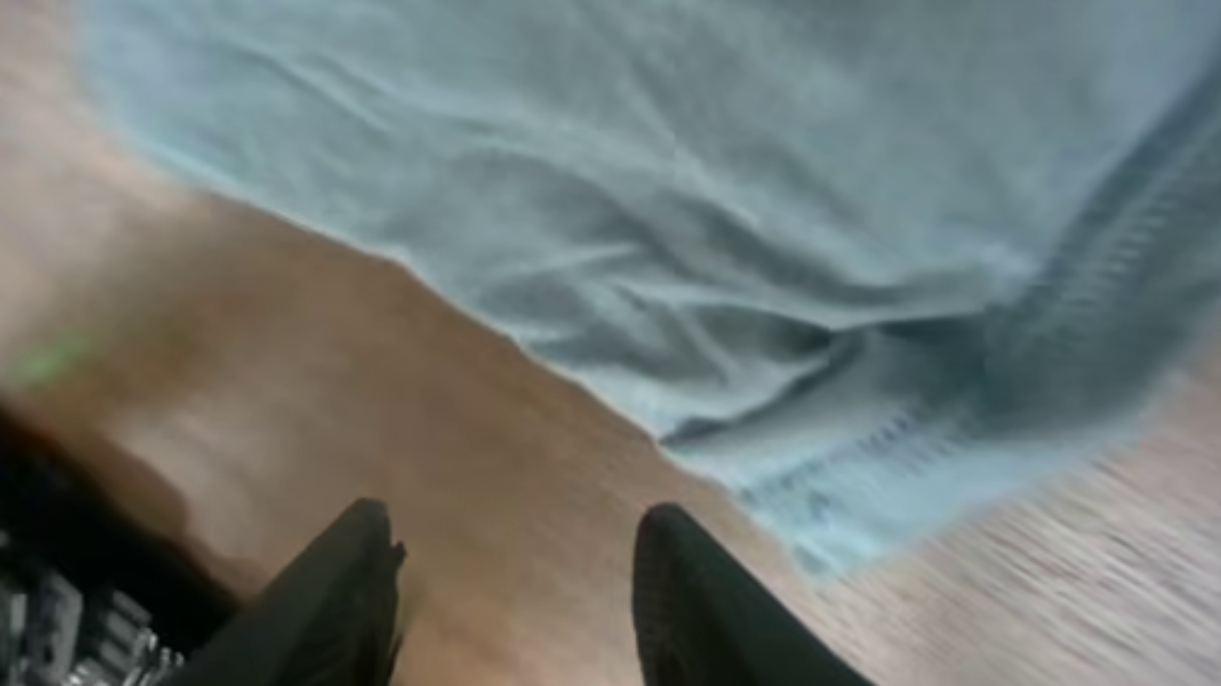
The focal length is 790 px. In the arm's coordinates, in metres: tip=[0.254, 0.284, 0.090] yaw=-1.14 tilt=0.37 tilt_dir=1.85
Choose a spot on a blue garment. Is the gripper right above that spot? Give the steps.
Blue garment: at (791, 100)
Where the gripper would land: (638, 317)
Gap right in the picture ≈ 0.022 m
Gap up in the picture ≈ 0.044 m
Picture right, in the arm's axes = (cos(yaw), sin(yaw)) = (cos(-1.14), sin(-1.14)) = (0.418, -0.909)
Picture up, in the arm's axes = (-sin(yaw), cos(yaw)) = (0.909, 0.418)
Move = gap right · picture right + gap up · picture up = 0.022 · (0.418, -0.909) + 0.044 · (0.909, 0.418) = (0.049, -0.002) m
Target = tip + move = (0.254, 0.284) + (0.049, -0.002) = (0.303, 0.282) m
Length of the move = √(0.049² + (-0.002)²) = 0.049 m
Lined up (within 0.02 m)? 0.049 ≥ 0.02, so no
